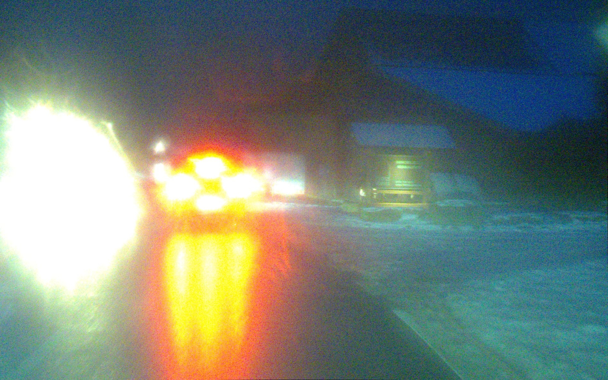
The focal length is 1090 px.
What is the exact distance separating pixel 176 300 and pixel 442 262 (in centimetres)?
592

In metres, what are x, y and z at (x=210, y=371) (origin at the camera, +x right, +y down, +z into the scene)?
(-0.69, 1.38, 8.09)

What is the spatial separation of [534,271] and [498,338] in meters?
7.39

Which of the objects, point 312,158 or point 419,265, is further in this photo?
point 312,158

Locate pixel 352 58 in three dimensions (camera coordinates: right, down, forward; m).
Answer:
(2.40, -6.01, 51.28)

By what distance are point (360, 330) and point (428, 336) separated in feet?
2.59

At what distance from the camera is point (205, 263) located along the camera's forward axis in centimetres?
2573

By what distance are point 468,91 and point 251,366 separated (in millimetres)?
33754

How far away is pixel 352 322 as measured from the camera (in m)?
10.6

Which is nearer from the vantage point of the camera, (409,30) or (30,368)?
(30,368)

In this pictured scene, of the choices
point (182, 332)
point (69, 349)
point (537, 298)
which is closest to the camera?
point (69, 349)

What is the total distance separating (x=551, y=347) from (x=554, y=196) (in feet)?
78.8

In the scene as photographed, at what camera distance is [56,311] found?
455 inches

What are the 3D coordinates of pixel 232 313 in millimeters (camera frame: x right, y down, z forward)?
(-722, 1313, 11316)

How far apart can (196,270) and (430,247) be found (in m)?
7.80

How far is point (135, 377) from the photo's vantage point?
7892mm

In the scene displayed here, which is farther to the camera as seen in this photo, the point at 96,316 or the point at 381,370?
the point at 96,316

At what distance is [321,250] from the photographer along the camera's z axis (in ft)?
63.9

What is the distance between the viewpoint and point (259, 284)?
548 inches

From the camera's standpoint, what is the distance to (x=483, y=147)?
37885 millimetres

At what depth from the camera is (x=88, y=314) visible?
11404mm

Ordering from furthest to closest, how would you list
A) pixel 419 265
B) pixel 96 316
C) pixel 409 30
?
pixel 409 30, pixel 419 265, pixel 96 316

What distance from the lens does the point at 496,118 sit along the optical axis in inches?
1388
